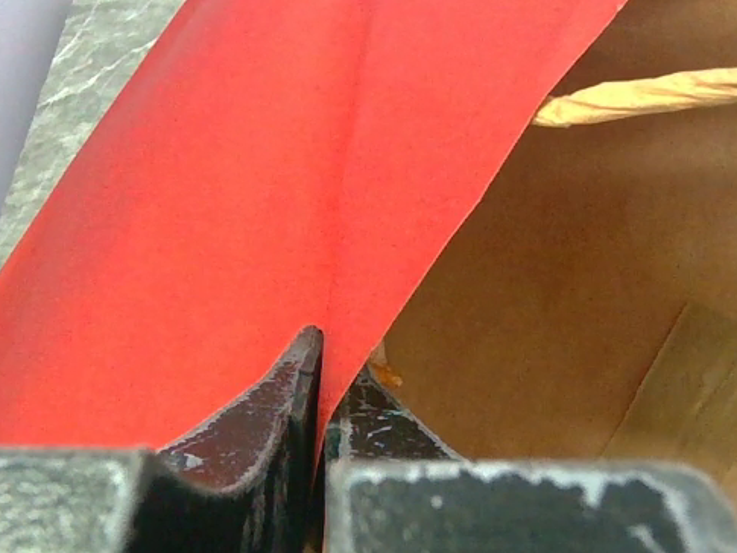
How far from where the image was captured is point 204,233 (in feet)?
0.601

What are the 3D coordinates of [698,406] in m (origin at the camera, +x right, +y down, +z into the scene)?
(0.121, 0.048, 0.243)

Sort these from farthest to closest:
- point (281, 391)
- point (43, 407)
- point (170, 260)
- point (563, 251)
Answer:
point (563, 251)
point (43, 407)
point (170, 260)
point (281, 391)

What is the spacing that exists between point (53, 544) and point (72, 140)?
0.479 m

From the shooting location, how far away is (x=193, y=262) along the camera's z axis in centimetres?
18.3

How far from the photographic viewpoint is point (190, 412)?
169mm

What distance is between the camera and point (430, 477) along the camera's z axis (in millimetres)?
33

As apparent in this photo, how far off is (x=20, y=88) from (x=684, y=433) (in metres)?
0.495

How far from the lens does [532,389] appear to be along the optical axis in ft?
0.786

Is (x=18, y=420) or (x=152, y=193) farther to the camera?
(x=18, y=420)

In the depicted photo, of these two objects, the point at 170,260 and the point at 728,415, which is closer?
the point at 170,260

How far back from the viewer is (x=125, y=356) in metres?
0.191

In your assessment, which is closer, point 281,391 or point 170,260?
point 281,391

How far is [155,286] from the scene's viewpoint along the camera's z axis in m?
0.190

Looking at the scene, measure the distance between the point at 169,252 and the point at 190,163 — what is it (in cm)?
2.8

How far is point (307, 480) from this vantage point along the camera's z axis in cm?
8.9

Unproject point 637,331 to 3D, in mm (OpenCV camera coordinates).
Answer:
(99, 20, 244)

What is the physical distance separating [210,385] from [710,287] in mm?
173

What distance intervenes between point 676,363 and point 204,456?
0.214 m

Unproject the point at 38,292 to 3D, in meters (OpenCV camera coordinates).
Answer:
(-0.119, 0.006, 0.233)

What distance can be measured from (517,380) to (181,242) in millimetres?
127

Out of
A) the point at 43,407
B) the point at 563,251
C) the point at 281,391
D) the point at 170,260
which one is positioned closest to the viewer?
the point at 281,391

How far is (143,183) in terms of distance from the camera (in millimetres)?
205
